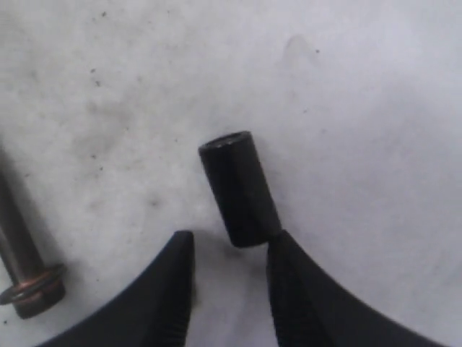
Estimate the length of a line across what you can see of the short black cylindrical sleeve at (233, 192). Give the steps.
Actual size ≈ 1.7 cm
Opposite edges: (215, 199), (265, 182)
Size in pixels = √((265 - 215)² + (199 - 182)²) = 53 px
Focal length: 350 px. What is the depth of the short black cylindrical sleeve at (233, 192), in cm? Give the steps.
Depth = focal length × actual size / size in pixels = 350 × 1.7 / 53 = 11.2 cm
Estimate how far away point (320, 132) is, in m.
0.122
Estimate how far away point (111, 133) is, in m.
0.117
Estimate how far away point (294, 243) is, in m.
0.104
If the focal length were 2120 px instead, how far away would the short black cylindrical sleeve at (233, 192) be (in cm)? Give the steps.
Depth = focal length × actual size / size in pixels = 2120 × 1.7 / 53 = 68.0 cm
